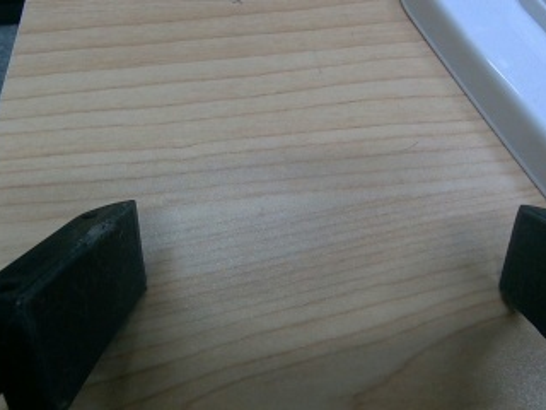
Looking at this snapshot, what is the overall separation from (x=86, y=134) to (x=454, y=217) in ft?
0.38

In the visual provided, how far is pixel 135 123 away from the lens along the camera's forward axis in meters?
0.12

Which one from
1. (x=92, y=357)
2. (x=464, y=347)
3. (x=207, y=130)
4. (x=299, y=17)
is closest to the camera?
(x=92, y=357)

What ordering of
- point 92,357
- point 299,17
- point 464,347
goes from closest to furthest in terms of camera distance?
point 92,357 → point 464,347 → point 299,17

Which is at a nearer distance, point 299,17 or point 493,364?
point 493,364

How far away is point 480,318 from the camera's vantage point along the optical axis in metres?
0.09

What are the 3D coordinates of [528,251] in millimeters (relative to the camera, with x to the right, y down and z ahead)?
(52, 10, 74)

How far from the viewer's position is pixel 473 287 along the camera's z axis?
9.5cm

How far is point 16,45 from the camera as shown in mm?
138

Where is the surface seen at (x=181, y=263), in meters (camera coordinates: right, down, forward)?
(-0.024, 0.016, 0.100)

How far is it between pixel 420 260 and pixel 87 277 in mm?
79

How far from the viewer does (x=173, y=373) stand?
8.9 cm

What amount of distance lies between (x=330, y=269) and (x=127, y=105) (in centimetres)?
8.5

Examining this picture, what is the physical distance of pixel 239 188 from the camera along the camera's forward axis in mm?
109

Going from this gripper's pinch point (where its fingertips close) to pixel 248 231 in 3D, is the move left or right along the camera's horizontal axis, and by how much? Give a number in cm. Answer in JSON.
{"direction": "left", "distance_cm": 2.1}

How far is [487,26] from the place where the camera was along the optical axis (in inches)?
4.72

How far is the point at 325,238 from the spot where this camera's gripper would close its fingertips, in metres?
0.01

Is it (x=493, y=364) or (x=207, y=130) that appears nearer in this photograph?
(x=493, y=364)

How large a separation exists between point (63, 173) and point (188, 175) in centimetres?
3.8

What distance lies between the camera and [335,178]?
0.360 ft

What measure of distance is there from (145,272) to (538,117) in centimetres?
11.9

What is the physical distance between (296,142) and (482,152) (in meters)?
0.06

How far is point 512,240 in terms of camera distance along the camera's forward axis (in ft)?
0.26

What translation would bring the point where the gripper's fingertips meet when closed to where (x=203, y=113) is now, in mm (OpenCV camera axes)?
(-37, -37, 8)

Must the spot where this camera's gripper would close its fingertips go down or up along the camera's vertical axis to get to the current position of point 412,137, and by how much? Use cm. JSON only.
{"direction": "up", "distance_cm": 2.9}

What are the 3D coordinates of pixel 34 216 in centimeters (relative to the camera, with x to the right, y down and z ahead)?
(-6.8, 0.3, 10.8)
